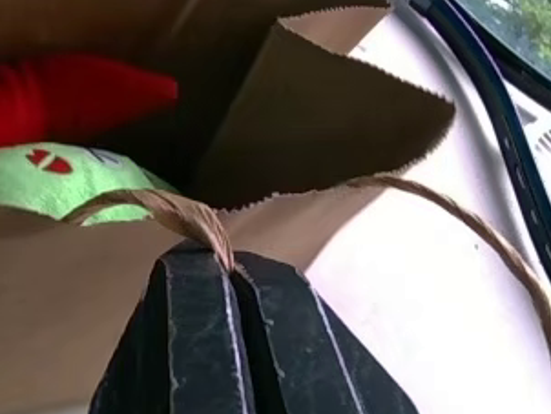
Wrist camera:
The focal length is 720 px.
Tell me the depth offset from the spot at (x=345, y=374) to the spot at (x=55, y=228). About 4.0 centimeters
Is the spot at (x=385, y=318) more distant from the camera than 15 centimeters? Yes
Give the depth of the spot at (x=550, y=110) relative to the camera. About 54.3 centimeters
Which has the lower depth value, the spot at (x=13, y=279) or the spot at (x=265, y=387)? The spot at (x=265, y=387)
Can you measure the spot at (x=345, y=374) to the spot at (x=13, y=279)? About 7.1 centimeters
Measure the spot at (x=385, y=318) to the spot at (x=55, y=228), straight line. About 26.7 centimeters
